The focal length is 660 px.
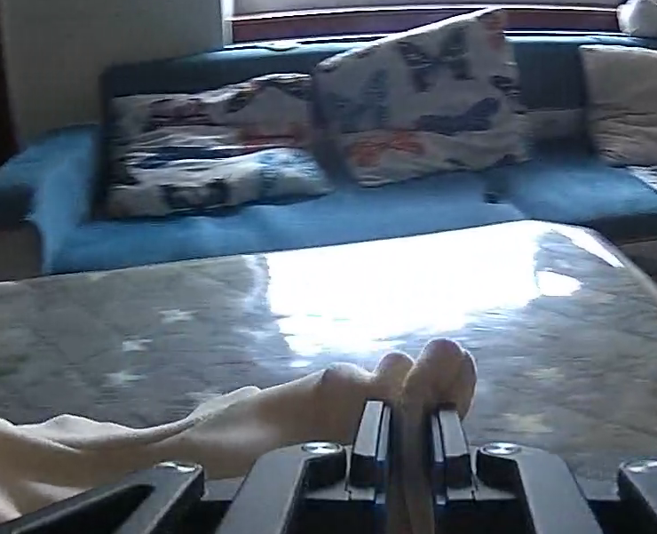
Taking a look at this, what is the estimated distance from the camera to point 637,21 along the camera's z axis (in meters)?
2.06

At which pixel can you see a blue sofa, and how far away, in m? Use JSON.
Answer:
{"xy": [496, 187], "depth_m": 1.730}

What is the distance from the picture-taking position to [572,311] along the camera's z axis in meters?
0.47

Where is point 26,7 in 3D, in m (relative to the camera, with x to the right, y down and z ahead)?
(-1.026, -0.845, 1.916)

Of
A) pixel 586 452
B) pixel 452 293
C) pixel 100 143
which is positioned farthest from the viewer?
pixel 100 143

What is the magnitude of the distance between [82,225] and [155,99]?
0.48 meters

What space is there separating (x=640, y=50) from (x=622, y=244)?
2.744ft

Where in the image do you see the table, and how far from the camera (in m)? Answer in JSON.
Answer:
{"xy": [319, 320], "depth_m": 0.488}

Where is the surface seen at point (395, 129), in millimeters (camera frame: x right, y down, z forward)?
(192, -403, 1901)

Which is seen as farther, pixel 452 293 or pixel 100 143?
pixel 100 143

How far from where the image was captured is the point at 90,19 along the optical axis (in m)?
1.95

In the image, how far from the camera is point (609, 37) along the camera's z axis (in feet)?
6.71

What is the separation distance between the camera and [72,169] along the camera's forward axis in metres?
1.61

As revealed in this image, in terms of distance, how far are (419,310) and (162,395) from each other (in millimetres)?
197

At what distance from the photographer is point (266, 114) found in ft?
6.20

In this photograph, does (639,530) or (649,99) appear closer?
(639,530)

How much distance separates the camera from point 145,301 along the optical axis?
53.8 centimetres

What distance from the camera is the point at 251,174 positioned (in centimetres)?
170.7

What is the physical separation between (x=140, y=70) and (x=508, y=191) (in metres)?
1.17

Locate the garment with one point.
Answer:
[52, 453]
